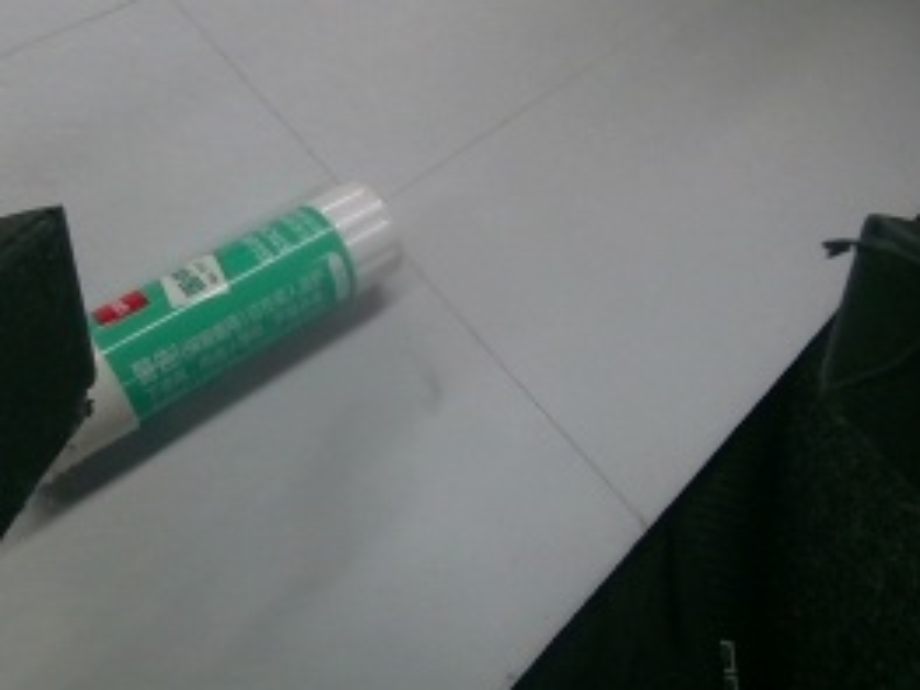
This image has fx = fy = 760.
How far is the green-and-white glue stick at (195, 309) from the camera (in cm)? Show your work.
Actual size ≈ 2.3 cm
Edges: (174, 274), (230, 367)
Size in pixels = √((230 - 174)² + (367 - 274)²) = 109 px
Depth = focal length × actual size / size in pixels = 760 × 2.3 / 109 = 16.0 cm
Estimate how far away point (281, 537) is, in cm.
16.4
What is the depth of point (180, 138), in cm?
20.0
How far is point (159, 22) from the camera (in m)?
0.214
